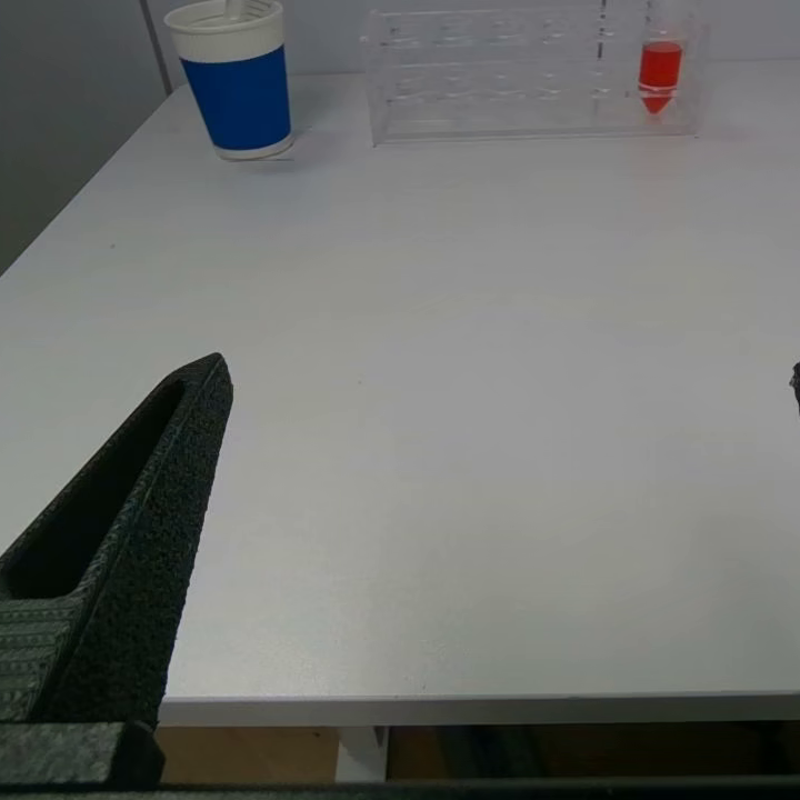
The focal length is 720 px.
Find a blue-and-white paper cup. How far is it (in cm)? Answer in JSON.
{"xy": [232, 51], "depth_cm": 46.9}
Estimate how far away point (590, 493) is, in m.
0.269
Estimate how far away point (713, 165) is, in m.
0.471
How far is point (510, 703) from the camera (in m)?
0.213
